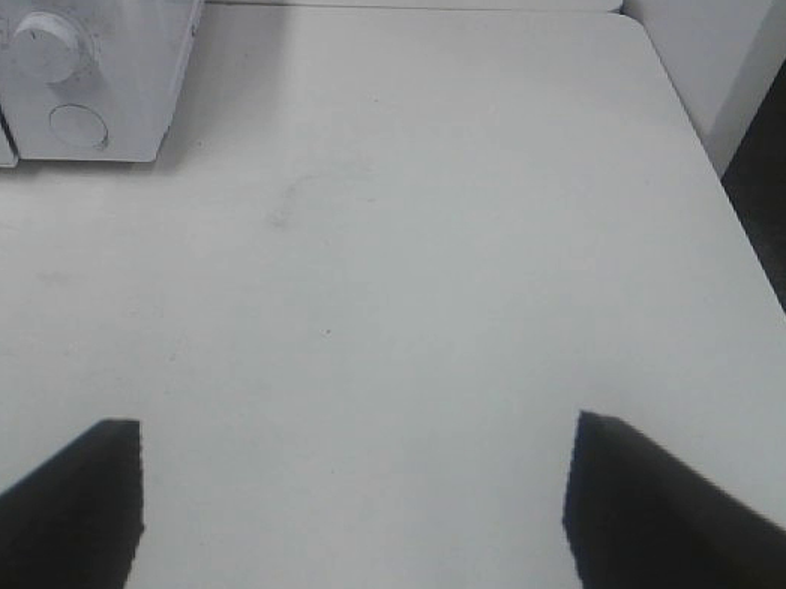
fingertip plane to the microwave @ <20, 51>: 36 cm.
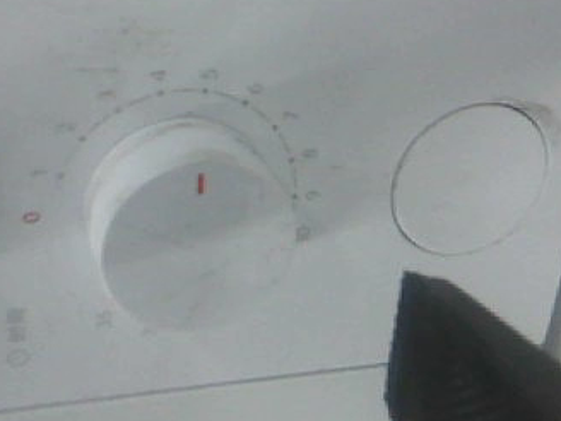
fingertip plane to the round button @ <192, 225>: 3 cm.
